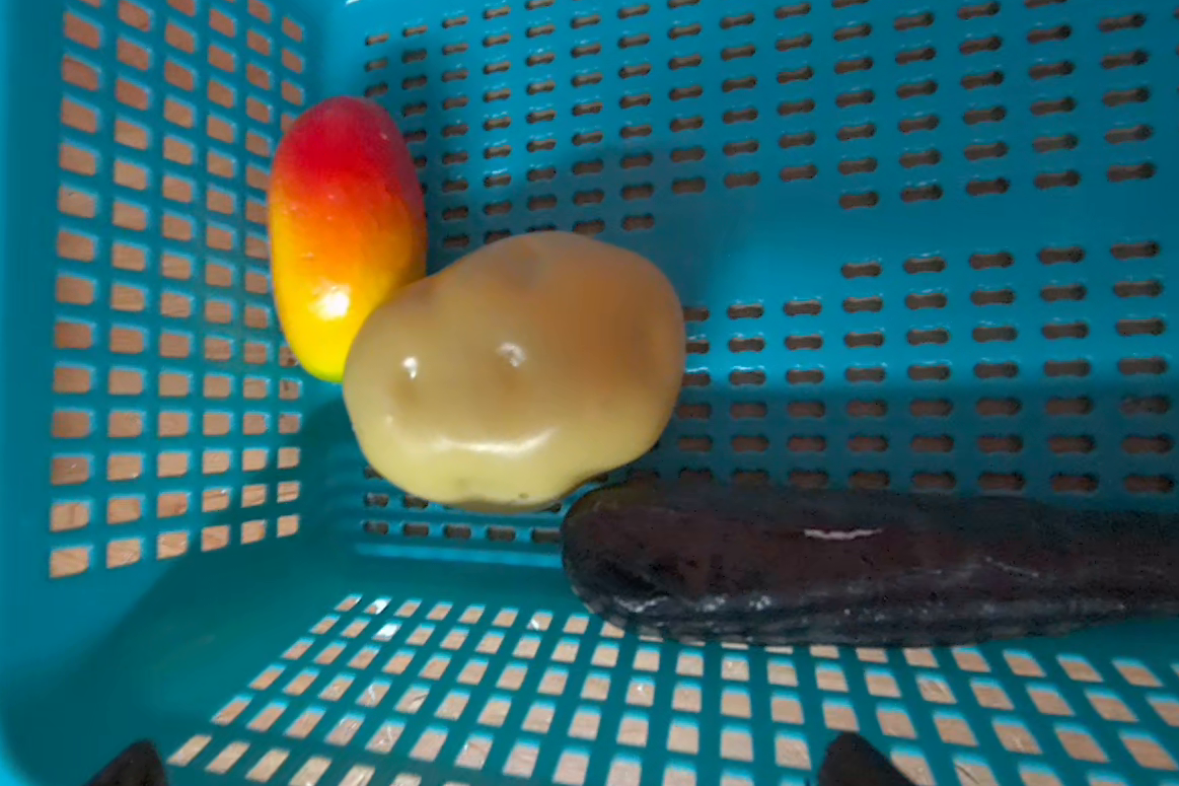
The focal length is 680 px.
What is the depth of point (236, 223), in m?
0.213
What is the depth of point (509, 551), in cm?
21.7
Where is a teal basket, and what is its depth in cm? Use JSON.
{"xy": [1016, 91], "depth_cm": 18.0}
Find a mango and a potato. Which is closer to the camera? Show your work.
Mango: pixel (347, 197), depth ≈ 19.5 cm
Potato: pixel (515, 366), depth ≈ 16.5 cm
Comparison: 16.5 < 19.5
Closer: potato
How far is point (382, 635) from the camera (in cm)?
19.1
